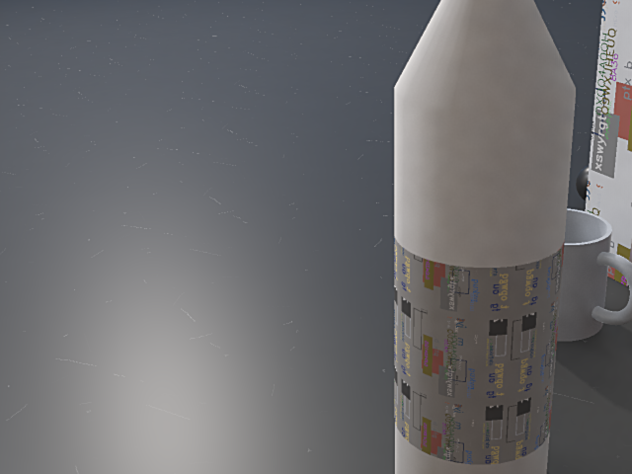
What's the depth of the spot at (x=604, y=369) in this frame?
about 0.639 metres
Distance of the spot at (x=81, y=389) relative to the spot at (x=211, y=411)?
about 0.101 metres
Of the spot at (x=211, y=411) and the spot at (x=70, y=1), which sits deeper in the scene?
the spot at (x=70, y=1)
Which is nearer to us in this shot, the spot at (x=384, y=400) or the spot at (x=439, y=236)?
the spot at (x=439, y=236)
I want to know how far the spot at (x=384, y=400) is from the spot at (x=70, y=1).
about 2.148 metres
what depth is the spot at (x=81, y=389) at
about 0.639 metres
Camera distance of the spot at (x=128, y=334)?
about 0.712 metres
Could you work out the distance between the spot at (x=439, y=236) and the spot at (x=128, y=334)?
about 0.351 metres
